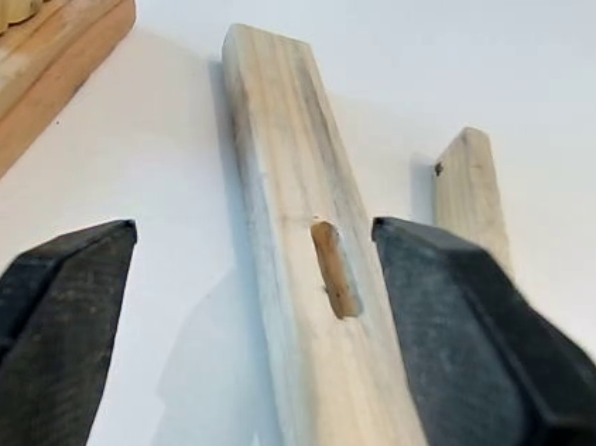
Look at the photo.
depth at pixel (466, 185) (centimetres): 17
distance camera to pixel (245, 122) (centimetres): 16
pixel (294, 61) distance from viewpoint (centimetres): 18
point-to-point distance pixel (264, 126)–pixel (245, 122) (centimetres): 1
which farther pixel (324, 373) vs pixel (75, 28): pixel (75, 28)
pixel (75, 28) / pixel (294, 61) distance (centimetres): 8
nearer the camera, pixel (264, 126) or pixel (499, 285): pixel (499, 285)
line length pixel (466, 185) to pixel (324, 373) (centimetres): 10
